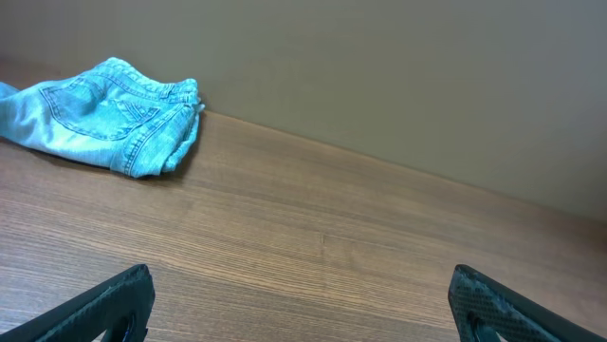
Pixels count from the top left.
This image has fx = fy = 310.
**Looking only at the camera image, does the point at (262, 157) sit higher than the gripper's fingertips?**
yes

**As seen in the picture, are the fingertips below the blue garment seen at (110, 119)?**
yes

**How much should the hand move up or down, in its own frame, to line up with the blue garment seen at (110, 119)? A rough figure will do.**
5 centimeters down

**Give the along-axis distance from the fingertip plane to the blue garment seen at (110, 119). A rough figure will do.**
~34 centimeters

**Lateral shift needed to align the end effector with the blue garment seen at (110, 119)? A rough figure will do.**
27 centimeters to the left

